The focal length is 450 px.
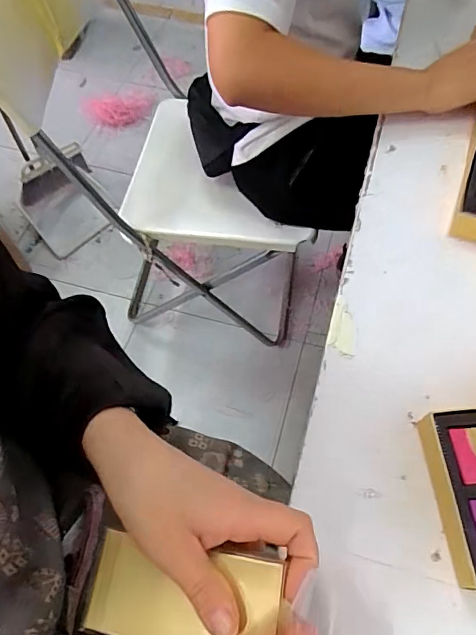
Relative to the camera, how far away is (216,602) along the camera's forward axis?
0.217 meters

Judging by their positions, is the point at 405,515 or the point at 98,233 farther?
the point at 98,233

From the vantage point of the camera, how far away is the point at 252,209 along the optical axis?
0.909 metres

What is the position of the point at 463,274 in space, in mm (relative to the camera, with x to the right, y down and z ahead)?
(212, -38, 419)

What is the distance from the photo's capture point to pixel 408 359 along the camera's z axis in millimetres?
379

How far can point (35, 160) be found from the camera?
1.407m

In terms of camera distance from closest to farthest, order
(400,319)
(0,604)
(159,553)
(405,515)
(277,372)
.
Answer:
(159,553) → (0,604) → (405,515) → (400,319) → (277,372)

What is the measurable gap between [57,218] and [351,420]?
4.671ft

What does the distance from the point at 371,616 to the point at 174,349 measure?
105.1cm

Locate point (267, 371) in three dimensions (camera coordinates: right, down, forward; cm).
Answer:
(8.5, 15.6, 122.1)

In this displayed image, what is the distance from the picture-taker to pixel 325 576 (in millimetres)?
294

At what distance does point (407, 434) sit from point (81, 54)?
2157mm

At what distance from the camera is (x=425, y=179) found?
48.0 centimetres

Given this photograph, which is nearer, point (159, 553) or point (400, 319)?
point (159, 553)

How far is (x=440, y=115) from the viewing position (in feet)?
1.702

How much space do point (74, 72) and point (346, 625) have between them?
2.193m

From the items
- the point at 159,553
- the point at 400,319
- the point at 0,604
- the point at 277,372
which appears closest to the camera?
the point at 159,553

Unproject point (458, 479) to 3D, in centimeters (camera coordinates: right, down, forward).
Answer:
(15.2, 11.2, 30.1)

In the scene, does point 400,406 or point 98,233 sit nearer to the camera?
point 400,406

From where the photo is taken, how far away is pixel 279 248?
851 millimetres

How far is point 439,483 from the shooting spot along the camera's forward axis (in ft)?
0.993

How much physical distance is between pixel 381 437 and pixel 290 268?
1.046m

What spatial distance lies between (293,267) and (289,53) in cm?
90.3
